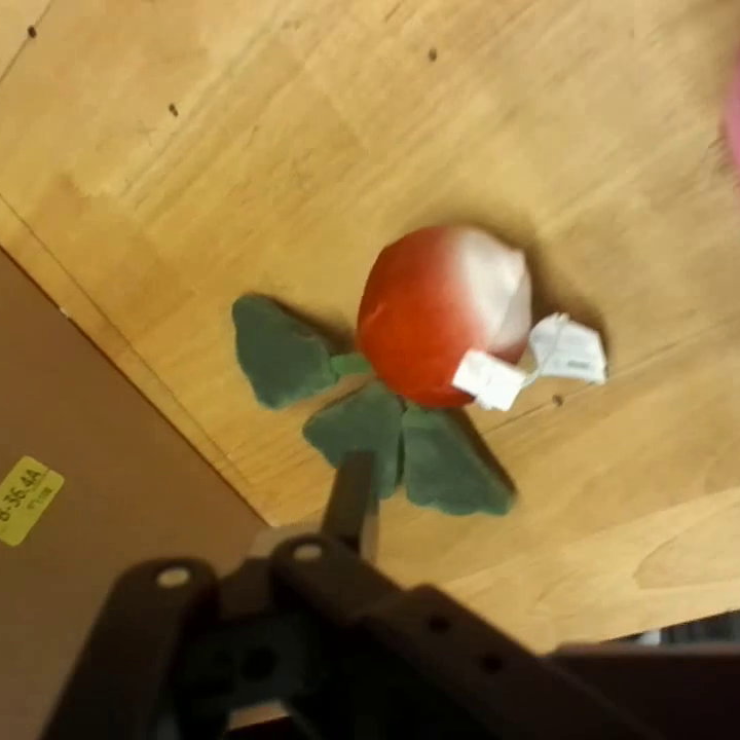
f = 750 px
For the plush radish at 448,289, the width is 0.073 meters.
